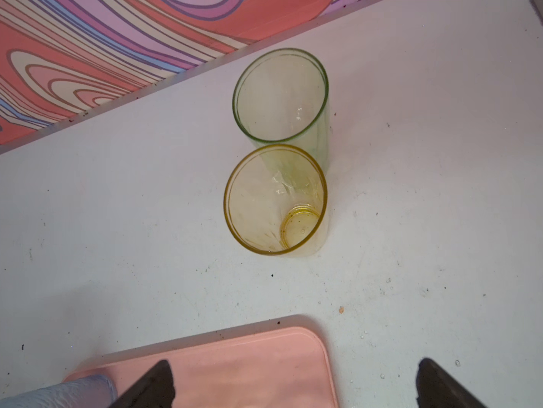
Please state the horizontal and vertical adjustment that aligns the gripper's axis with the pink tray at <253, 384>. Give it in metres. Left 0.049 m and down 0.207 m.
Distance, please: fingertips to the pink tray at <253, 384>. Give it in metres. About 0.252 m.
